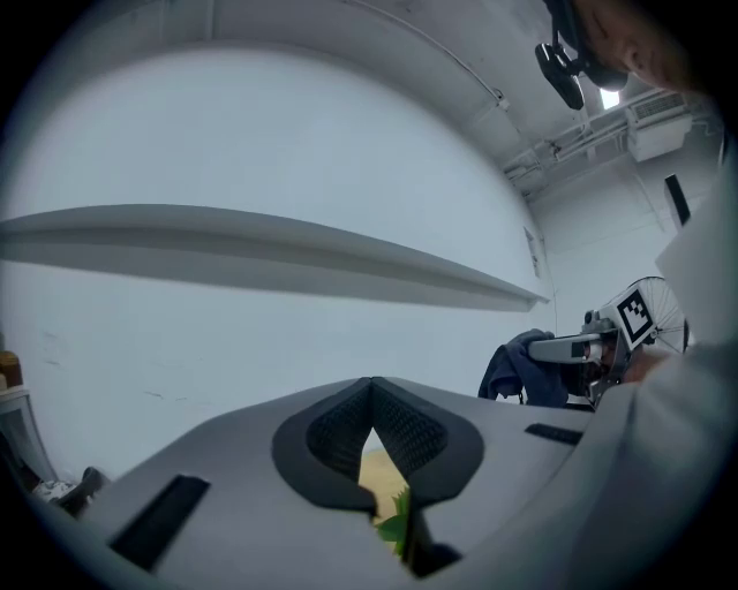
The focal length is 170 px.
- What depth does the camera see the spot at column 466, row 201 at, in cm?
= 82.4
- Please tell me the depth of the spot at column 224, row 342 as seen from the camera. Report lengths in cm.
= 40.0
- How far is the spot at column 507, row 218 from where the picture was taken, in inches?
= 46.2
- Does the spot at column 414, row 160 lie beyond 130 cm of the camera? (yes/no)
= No
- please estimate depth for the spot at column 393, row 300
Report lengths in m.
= 0.679
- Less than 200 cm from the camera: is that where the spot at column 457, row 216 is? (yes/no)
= Yes
